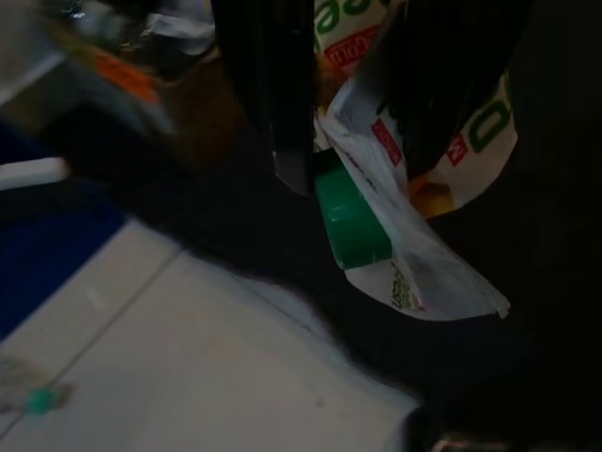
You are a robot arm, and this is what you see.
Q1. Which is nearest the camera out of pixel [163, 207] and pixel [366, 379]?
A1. pixel [366, 379]

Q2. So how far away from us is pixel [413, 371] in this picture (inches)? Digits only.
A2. 22.6

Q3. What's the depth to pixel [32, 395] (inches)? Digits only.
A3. 21.5

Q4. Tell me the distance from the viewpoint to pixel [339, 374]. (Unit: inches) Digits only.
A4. 22.7

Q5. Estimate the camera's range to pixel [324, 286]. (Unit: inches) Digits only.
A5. 24.8

